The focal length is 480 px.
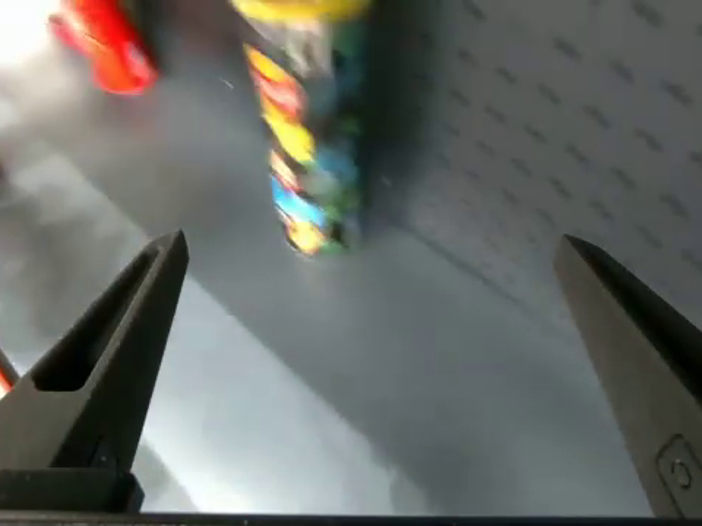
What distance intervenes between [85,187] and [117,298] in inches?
15.90

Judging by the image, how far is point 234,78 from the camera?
445 millimetres

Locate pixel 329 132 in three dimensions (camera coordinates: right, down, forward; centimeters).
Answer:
(-1.3, -7.7, 28.0)

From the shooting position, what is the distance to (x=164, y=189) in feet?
1.428

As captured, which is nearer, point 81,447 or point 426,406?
point 81,447

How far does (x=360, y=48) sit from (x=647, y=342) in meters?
0.213

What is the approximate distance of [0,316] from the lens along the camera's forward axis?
367 mm

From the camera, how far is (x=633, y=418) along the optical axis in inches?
3.65

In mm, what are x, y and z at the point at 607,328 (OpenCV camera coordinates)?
(54, 14, 100)

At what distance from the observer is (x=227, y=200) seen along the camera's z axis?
16.82 inches

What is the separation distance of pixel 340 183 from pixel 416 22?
10.7cm

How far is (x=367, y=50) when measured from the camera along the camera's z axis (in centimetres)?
29.9

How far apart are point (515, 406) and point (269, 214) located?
9.85 inches

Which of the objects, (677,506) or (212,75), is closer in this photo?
(677,506)

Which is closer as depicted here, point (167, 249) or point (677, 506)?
point (677, 506)

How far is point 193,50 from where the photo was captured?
452 mm

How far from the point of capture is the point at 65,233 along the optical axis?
1.344ft

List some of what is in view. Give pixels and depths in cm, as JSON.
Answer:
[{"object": "standing can", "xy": [306, 132], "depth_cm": 27.5}]
